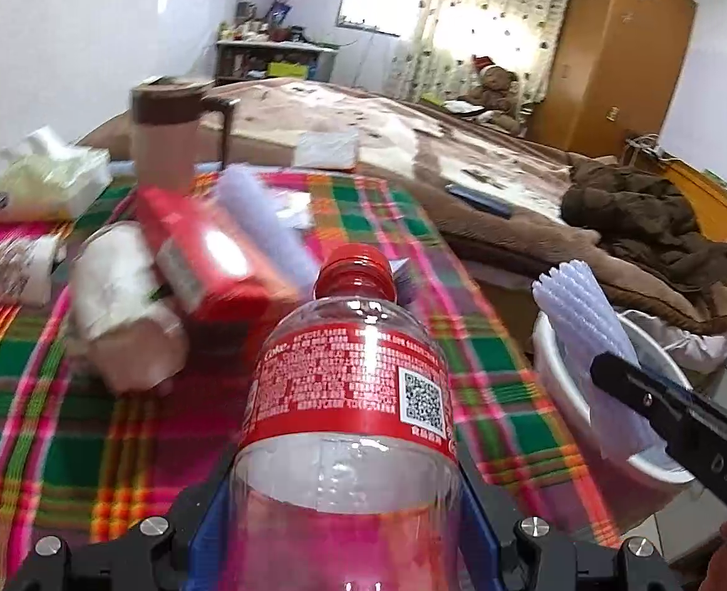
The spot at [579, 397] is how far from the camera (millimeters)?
about 270 mm
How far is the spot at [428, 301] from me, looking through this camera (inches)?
about 12.7 in
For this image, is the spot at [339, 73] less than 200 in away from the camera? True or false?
true
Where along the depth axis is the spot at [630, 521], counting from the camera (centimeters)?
about 25.4 cm
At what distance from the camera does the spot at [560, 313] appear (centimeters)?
about 19.3 cm
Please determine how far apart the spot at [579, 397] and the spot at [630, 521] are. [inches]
about 5.9 in
